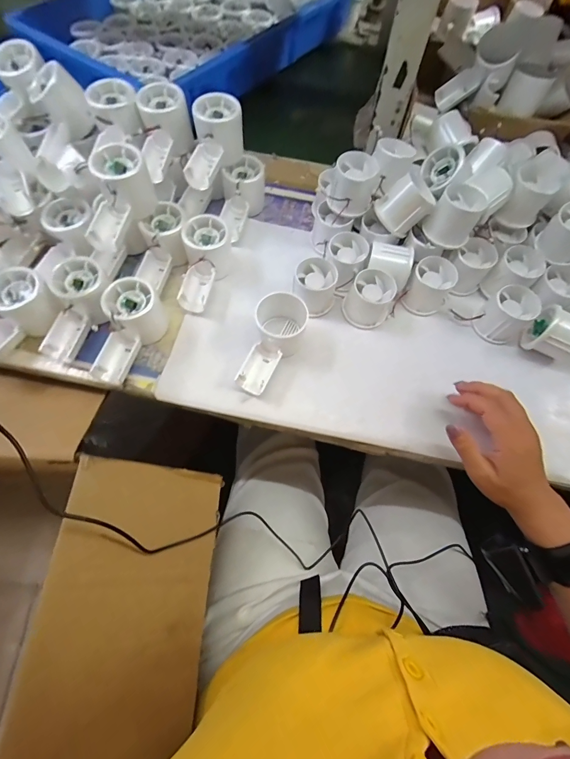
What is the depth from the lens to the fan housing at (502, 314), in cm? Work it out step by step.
Edges: (528, 288), (486, 341)
Actual span across the view ≈ 8.5 cm
Span in pixels = √((528 − 486)² + (341 − 288)²) = 68 px
Focal length ≈ 330 px
Depth = focal length × actual span / span in pixels = 330 × 8.5 / 68 = 41.2 cm
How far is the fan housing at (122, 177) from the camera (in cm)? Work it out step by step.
Edges: (102, 146), (149, 216)
Actual span across the view ≈ 10.0 cm
Span in pixels = √((149 − 102)² + (216 − 146)²) = 84 px
Depth = focal length × actual span / span in pixels = 330 × 10.0 / 84 = 39.3 cm
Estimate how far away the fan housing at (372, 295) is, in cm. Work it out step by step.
Edges: (384, 272), (355, 327)
Actual span across the view ≈ 7.7 cm
Span in pixels = √((384 − 355)² + (327 − 272)²) = 62 px
Depth = focal length × actual span / span in pixels = 330 × 7.7 / 62 = 41.0 cm
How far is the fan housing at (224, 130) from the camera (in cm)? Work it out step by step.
Edges: (210, 92), (226, 167)
Actual span across the view ≈ 10.0 cm
Span in pixels = √((226 − 210)² + (167 − 92)²) = 77 px
Depth = focal length × actual span / span in pixels = 330 × 10.0 / 77 = 42.9 cm
